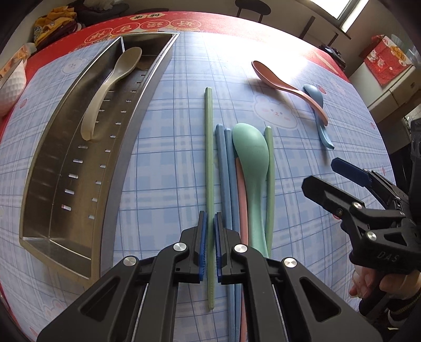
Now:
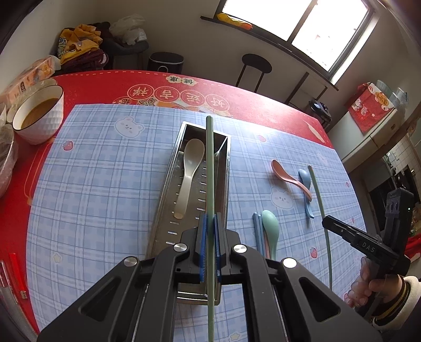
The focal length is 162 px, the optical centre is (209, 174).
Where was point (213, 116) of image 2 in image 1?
[175, 32]
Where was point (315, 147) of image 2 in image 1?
[326, 72]
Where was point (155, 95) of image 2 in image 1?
[112, 32]
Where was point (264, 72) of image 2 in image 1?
[262, 14]
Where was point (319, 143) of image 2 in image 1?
[331, 72]
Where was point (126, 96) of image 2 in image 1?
[83, 43]
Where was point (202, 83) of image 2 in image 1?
[171, 14]
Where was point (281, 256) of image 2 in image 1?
[275, 211]
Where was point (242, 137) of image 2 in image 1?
[211, 46]
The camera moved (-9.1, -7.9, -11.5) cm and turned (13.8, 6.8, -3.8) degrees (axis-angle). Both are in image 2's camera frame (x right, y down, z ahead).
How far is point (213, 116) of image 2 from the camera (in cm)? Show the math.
Same point in image 1: (175, 32)
Lens distortion: too large to triangulate
Estimated depth ≈ 39.1 cm
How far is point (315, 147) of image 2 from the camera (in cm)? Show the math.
Same point in image 1: (326, 72)
Lens distortion: too large to triangulate
Estimated depth ≈ 50.9 cm
